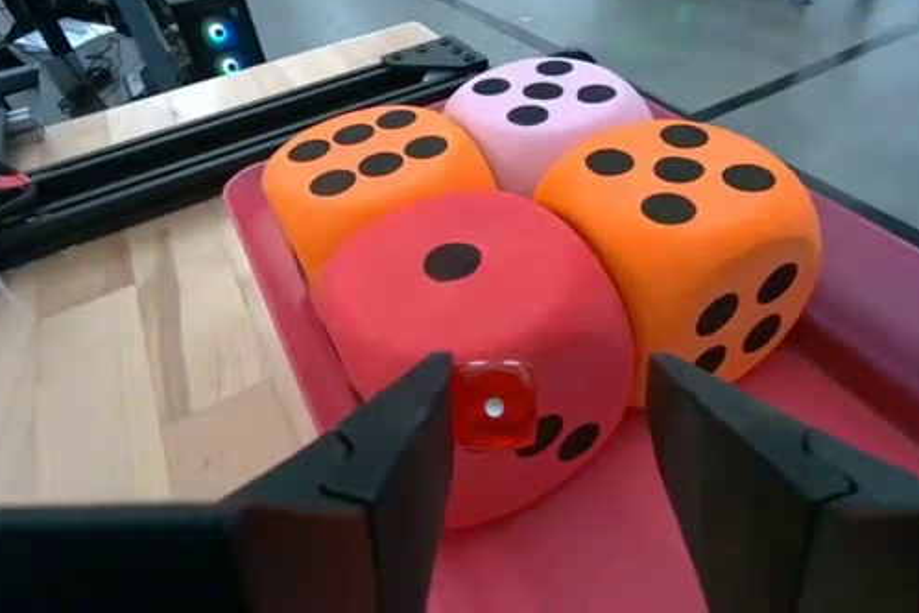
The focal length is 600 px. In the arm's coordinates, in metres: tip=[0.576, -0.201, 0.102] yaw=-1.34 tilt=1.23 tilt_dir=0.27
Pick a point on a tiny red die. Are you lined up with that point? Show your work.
Tiny red die: at (489, 407)
Where the gripper would land if it went straight down: below the picture
Offset right in the picture ≈ -0.013 m
Offset up in the picture ≈ -0.007 m (measured in the arm's xy plane; from this camera angle, the point appears above the landing spot)
Picture right, in the arm's axes = (cos(yaw), sin(yaw)) = (cos(-1.34), sin(-1.34)) = (0.229, -0.973)
Picture up, in the arm's axes = (-sin(yaw), cos(yaw)) = (0.973, 0.229)
Move = offset right * picture right + offset up * picture up = -0.013 * (0.229, -0.973) + (-0.007) * (0.973, 0.229) = (-0.010, 0.011) m
Target = tip + move = (0.576, -0.201) + (-0.010, 0.011) = (0.566, -0.190) m
Distance to move = sqrt((-0.010)^2 + 0.011^2) = 0.015 m
Lined up (within 0.02 m)? 0.015 < 0.02, so yes
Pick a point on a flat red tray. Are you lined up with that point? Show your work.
Flat red tray: at (912, 348)
Where the gripper would land if it went straight down: below the picture
Offset right in the picture ≈ 0.124 m
Offset up in the picture ≈ 0.070 m
Picture right, in the arm's axes = (cos(yaw), sin(yaw)) = (cos(-1.34), sin(-1.34)) = (0.229, -0.973)
Picture up, in the arm's axes = (-sin(yaw), cos(yaw)) = (0.973, 0.229)
Move = offset right * picture right + offset up * picture up = 0.124 * (0.229, -0.973) + 0.070 * (0.973, 0.229) = (0.097, -0.105) m
Target = tip + move = (0.576, -0.201) + (0.097, -0.105) = (0.673, -0.306) m
Distance to move = sqrt(0.097^2 + (-0.105)^2) = 0.143 m
Lined up (within 0.02 m)? 0.143 >= 0.02, so no
